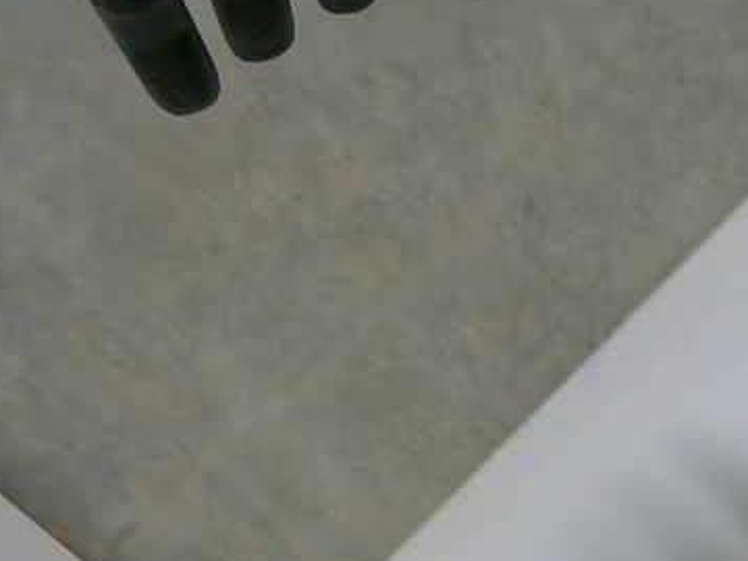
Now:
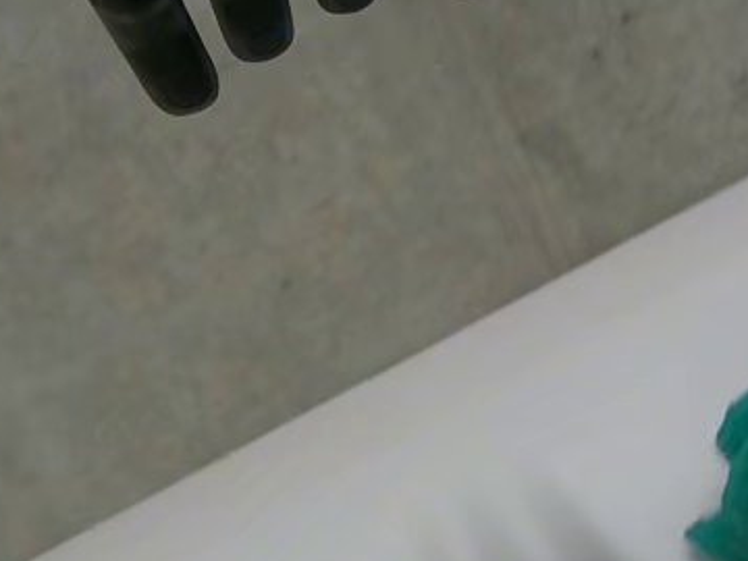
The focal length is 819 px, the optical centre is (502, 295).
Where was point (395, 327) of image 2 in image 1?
[666, 221]
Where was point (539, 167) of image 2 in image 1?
out of view
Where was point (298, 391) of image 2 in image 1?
[578, 329]
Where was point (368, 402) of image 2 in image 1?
[675, 307]
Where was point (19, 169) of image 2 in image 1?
[206, 162]
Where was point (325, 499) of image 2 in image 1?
[707, 408]
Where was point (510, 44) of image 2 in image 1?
out of view
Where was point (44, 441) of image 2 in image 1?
[319, 465]
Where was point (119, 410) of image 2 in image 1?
[388, 407]
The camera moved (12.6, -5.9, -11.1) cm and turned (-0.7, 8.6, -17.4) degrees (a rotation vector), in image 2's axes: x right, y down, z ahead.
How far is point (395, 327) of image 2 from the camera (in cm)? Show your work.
In image 1: (666, 221)
Lens distortion: small
Corrected for the turn = (666, 221) rotated by (0.7, -8.6, 17.4) degrees = (559, 246)
Parallax in x = 559 − 395 = 164 px
Pixels from centre = 559 − 502 = 57 px
Depth = (focal length × move right − pixels from centre × move ahead) / parallax = (819 × 12.6 − 57 × (-11.1)) / 164 = (10319.4 − (-632.7)) / 164 = 10952.1 / 164 = 66.8 cm
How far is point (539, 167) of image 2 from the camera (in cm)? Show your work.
In image 1: out of view, so can't triangulate
Estimated depth ≈ 67.3 cm
